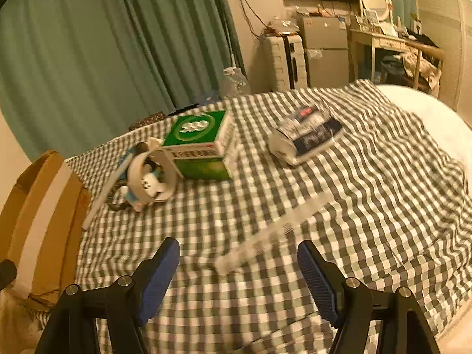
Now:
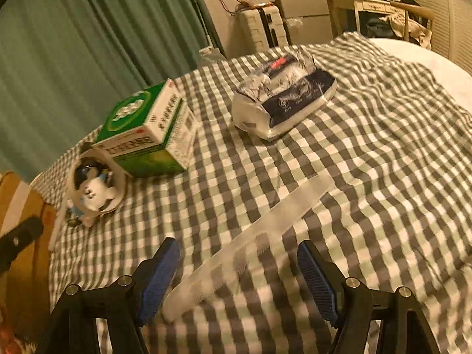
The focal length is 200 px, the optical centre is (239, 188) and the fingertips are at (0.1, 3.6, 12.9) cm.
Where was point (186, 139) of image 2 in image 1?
[233, 156]
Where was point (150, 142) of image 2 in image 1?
[214, 155]
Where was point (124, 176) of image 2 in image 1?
[175, 176]
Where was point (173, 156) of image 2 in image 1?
[226, 167]
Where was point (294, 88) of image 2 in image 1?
[314, 132]
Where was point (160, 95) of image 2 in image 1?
[223, 122]
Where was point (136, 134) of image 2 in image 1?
[205, 147]
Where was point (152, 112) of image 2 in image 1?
[220, 134]
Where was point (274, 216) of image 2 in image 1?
[294, 214]
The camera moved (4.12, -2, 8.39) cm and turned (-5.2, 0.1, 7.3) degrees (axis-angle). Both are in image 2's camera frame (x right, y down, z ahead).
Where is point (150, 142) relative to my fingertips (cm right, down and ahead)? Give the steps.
Same point in image 1: (214, 155)
Lens distortion: too large to triangulate
Estimated depth ≈ 16.8 cm
Right of the camera ≈ -8.1 cm
Down from the camera ≈ -4.2 cm
From the fingertips = (right, down, depth) - fingertips = (-8.1, -4.2, 16.8) - (0.1, 3.6, 12.9) = (-8.2, -7.8, 3.9) cm
Between the fingers? no
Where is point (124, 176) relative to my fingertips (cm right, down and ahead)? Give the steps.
Same point in image 1: (175, 176)
Lens distortion: too large to triangulate
Estimated depth ≈ 23.0 cm
Right of the camera ≈ -15.0 cm
Down from the camera ≈ -1.6 cm
From the fingertips = (right, down, depth) - fingertips = (-15.0, -1.6, 23.0) - (0.1, 3.6, 12.9) = (-15.1, -5.2, 10.1) cm
Between the fingers? no
